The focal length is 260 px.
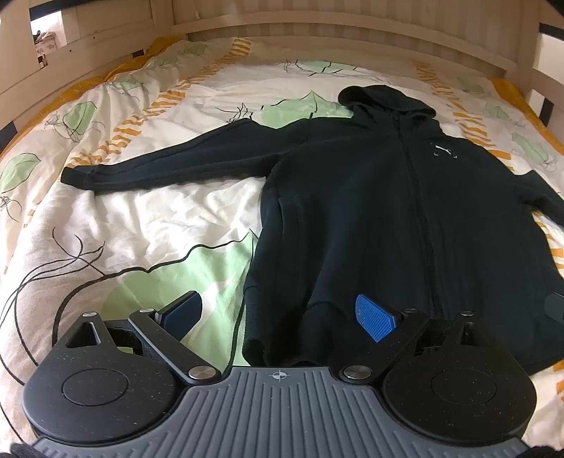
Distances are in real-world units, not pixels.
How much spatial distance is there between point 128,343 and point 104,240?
0.21 meters

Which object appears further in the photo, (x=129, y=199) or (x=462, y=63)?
(x=462, y=63)

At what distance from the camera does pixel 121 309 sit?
17.4 centimetres

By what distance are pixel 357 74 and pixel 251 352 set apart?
0.85 m

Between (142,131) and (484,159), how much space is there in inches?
28.74

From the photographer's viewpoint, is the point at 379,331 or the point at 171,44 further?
the point at 171,44

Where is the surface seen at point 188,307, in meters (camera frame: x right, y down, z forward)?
(-0.044, 0.034, 0.117)

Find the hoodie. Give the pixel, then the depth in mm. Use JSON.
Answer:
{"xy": [388, 218], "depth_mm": 290}

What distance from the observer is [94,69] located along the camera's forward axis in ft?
2.20

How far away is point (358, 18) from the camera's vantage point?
82.0 centimetres

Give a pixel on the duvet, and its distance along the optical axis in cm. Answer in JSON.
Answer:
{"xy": [141, 218], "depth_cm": 31.0}

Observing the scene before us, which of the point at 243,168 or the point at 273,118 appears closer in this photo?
the point at 243,168

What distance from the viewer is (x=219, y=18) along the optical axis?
92.3cm

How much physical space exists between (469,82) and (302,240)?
113.9 centimetres

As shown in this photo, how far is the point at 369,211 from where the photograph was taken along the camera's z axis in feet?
0.98

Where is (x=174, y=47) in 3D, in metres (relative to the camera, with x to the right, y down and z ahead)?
(-0.485, -0.870, 0.900)

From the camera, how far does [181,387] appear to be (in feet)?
0.19

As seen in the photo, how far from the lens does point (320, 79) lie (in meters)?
0.65

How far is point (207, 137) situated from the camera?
1.375 ft
